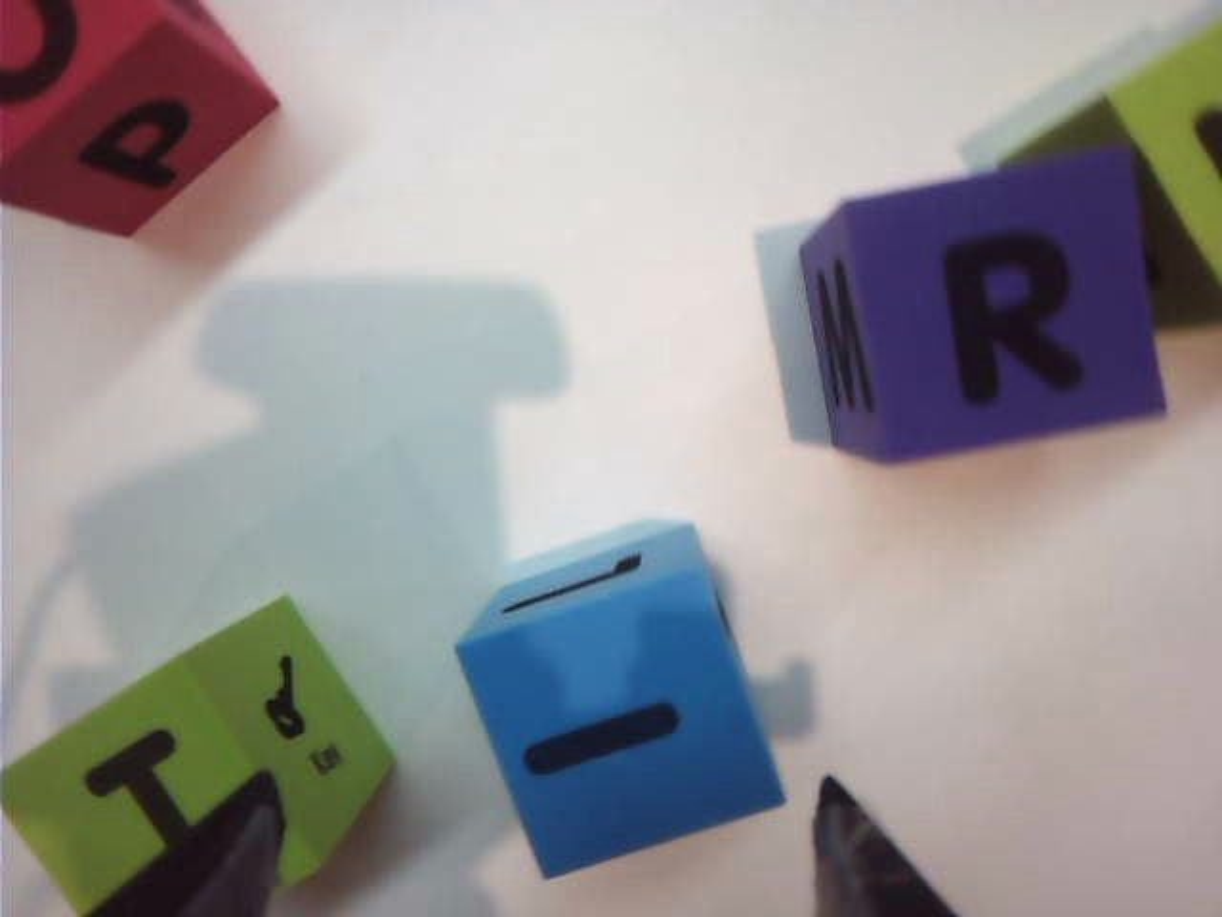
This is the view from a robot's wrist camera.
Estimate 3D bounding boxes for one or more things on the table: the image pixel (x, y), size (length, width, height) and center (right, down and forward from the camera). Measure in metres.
1. purple cube: [1012, 302], [0.052, 0.047, 0.051], [0.070, -0.029, 0.179] m
2. blue cube: [608, 682], [0.051, 0.050, 0.051], [0.003, 0.047, 0.190] m

